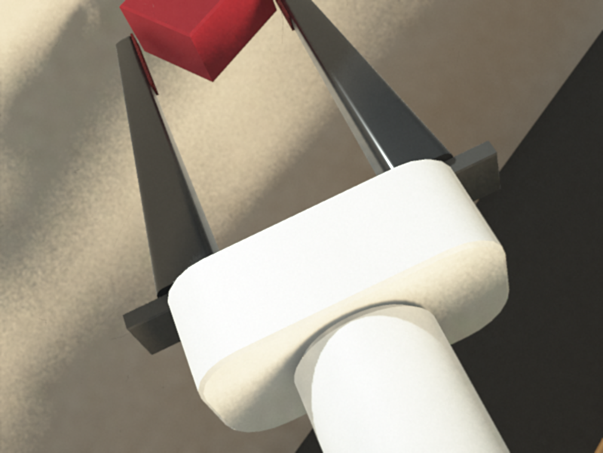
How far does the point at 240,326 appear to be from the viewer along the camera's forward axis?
0.227 meters

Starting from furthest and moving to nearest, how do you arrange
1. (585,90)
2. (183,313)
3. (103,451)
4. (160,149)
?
(585,90) > (103,451) > (160,149) > (183,313)

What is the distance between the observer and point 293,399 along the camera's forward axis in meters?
0.254

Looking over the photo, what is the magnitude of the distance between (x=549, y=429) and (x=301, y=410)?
43.49 inches

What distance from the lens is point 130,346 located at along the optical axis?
59.1 cm

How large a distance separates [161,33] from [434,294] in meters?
0.154

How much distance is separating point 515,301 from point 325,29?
114.6 centimetres

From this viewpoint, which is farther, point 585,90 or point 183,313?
point 585,90

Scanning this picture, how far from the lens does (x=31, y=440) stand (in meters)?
0.537

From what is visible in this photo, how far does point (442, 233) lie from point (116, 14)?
22.7 cm

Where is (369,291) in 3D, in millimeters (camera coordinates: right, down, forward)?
(18, 17, 224)

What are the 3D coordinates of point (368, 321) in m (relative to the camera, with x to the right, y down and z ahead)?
(0.017, 0.024, 0.224)

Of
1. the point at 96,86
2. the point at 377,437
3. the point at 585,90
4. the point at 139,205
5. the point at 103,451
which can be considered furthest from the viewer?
the point at 585,90

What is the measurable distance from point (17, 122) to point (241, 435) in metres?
0.648

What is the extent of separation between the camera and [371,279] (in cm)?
22.4

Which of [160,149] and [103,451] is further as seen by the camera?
[103,451]

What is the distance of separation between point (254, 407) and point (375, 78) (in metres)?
0.112

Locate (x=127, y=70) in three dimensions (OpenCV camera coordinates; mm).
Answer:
(-64, -57, 321)

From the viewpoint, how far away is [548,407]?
4.242 ft

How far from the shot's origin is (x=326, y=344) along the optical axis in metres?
0.225

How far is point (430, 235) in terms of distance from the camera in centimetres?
22.7

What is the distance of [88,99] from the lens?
407 millimetres
